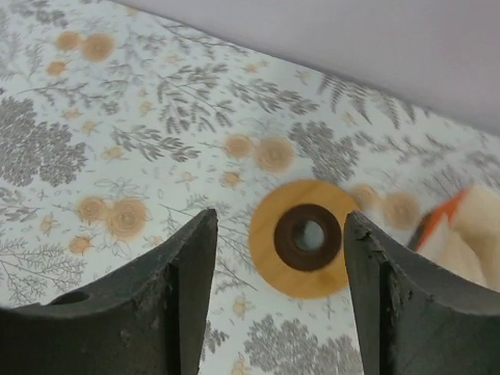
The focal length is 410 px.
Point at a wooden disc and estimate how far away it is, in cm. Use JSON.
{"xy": [322, 282], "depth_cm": 39.7}
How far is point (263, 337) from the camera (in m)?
0.396
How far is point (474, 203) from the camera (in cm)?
29.5
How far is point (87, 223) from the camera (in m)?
0.435
